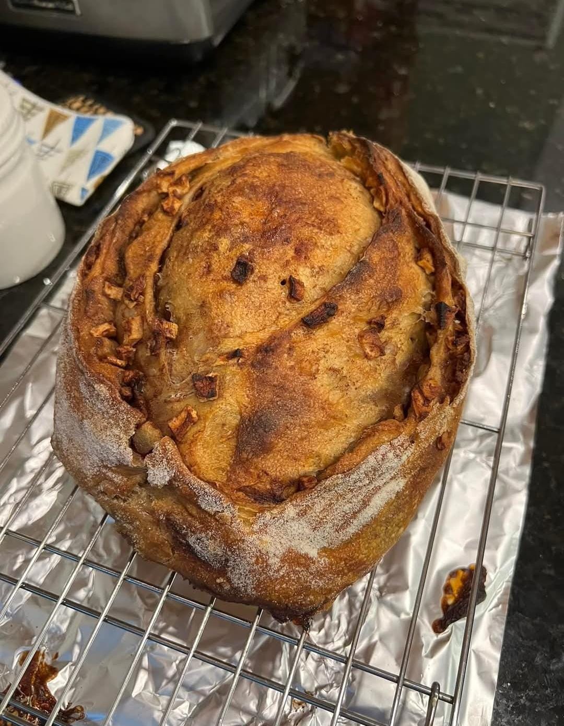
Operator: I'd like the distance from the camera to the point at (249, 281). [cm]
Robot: 36.0 centimeters
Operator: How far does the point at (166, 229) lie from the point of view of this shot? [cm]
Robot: 39.5 centimeters
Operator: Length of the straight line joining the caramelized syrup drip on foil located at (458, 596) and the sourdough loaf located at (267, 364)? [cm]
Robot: 16.0 centimeters
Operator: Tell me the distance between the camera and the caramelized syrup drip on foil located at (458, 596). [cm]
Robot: 39.9 centimeters
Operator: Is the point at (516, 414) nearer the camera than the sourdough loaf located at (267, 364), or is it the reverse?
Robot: the sourdough loaf located at (267, 364)
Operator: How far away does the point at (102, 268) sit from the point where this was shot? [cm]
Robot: 38.8 centimeters
